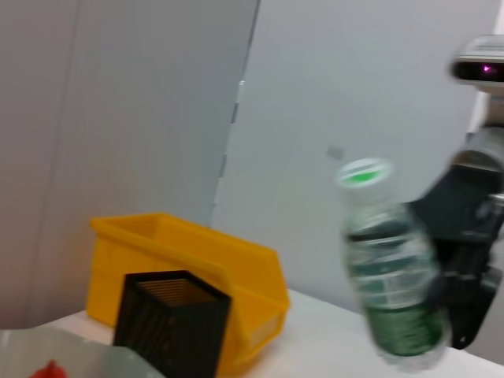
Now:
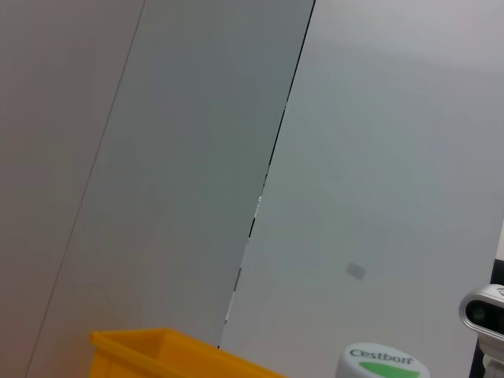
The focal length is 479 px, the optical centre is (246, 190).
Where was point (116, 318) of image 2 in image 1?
[113, 206]
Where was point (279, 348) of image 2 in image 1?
[265, 225]
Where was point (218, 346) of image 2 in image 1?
[209, 227]
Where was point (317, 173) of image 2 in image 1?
[297, 57]
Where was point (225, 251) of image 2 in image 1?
[210, 140]
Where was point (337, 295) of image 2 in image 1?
[317, 176]
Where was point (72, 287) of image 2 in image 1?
[68, 180]
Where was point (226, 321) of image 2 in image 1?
[215, 205]
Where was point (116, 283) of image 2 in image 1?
[109, 175]
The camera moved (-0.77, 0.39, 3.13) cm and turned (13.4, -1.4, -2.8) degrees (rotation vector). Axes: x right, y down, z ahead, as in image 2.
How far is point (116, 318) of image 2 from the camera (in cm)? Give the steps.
In image 1: (113, 206)
Lens distortion: small
Without the rotation = (113, 206) rotated by (-13.4, 1.4, 2.8) degrees = (118, 314)
Parallax in y = 314 - 318 = -4 px, too small to triangulate
Estimated depth ≈ 59.9 cm
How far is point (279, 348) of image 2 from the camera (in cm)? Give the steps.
In image 1: (265, 225)
Lens distortion: small
Without the rotation = (265, 225) rotated by (-13.4, 1.4, 2.8) degrees = (273, 343)
Parallax in x = 273 - 279 = -6 px, too small to triangulate
Estimated depth ≈ 82.1 cm
